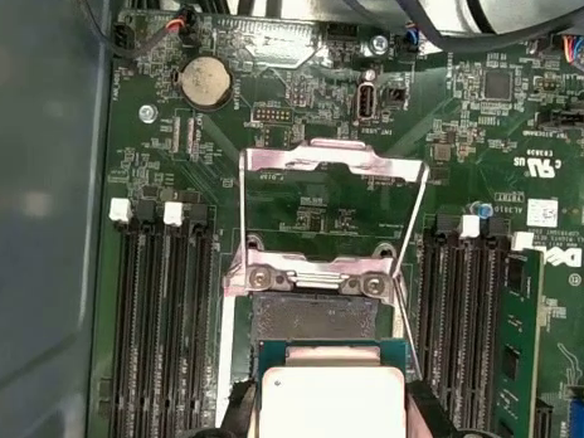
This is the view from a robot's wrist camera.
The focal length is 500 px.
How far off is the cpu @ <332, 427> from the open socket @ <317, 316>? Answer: 0.063 m
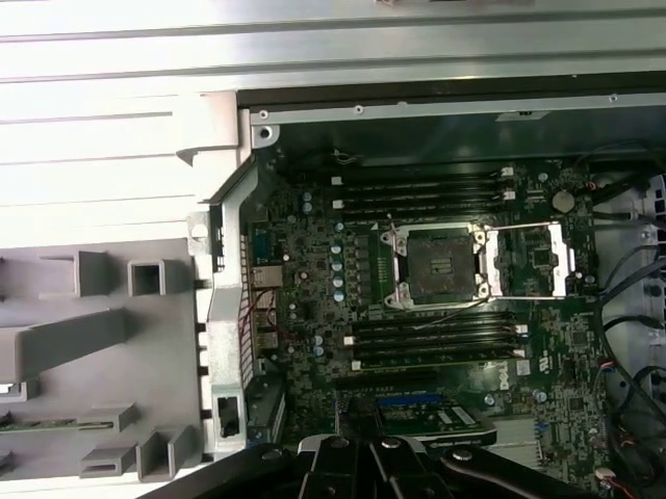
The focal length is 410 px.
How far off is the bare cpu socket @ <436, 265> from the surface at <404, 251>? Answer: 0.031 m
